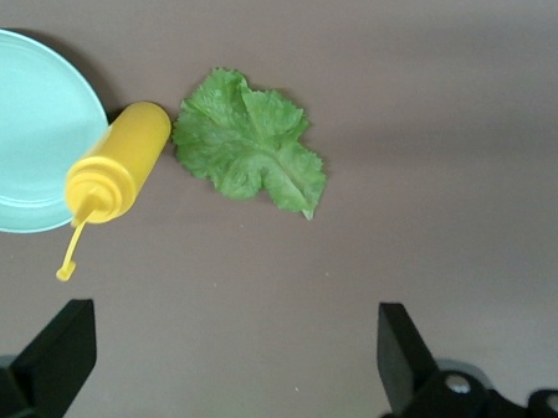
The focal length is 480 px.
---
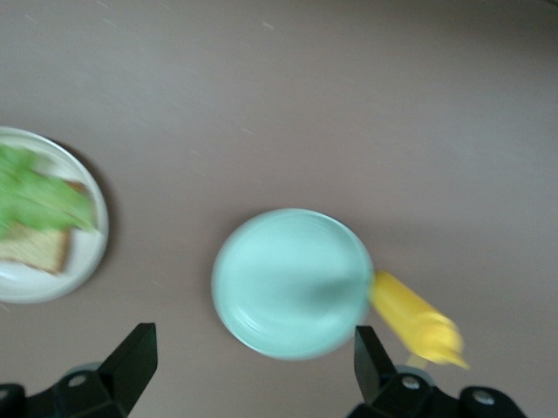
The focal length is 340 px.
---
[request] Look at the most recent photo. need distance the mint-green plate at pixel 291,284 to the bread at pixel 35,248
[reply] About 32 cm.
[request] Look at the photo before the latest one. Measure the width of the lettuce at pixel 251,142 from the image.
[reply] About 11 cm.
